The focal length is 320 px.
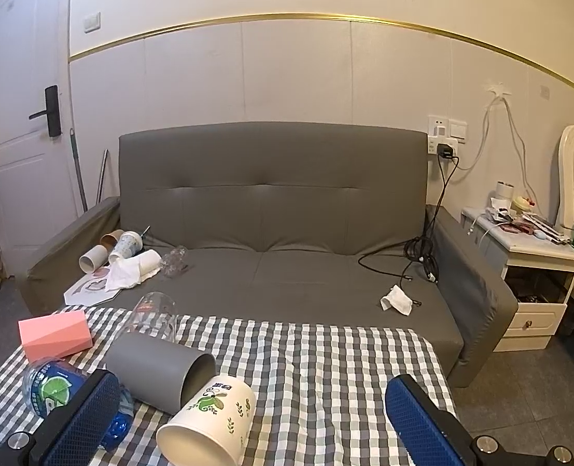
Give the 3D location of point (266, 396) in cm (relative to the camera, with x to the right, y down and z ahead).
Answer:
(-1.9, 16.9, 30.3)

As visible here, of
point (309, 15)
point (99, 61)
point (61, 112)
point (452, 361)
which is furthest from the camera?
point (61, 112)

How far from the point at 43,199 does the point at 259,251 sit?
3.952ft

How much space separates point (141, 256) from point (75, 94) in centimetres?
87.6

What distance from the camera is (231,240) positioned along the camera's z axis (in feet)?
3.727

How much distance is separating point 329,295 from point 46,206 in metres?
1.477

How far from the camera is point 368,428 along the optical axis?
0.263m

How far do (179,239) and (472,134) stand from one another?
1224mm

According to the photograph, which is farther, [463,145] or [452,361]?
[463,145]

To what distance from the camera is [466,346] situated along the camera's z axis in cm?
70.3

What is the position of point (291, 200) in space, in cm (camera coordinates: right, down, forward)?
(1.5, -11.1, 110.0)

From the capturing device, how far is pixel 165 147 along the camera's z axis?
1.107m

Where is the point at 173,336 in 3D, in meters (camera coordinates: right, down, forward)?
(-0.145, 0.132, 0.378)

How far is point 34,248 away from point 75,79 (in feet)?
3.279

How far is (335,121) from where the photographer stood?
1129 mm

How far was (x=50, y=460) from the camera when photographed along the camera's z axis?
0.045 meters

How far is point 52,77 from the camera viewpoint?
1.082 metres

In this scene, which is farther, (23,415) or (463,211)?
(463,211)

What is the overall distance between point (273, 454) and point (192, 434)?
8.7 centimetres

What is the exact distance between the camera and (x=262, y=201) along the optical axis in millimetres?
1107

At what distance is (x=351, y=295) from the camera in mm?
860

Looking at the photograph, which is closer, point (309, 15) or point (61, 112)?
point (309, 15)

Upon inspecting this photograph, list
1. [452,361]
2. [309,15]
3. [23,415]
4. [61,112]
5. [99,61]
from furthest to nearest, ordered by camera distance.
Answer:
[61,112] → [99,61] → [309,15] → [452,361] → [23,415]
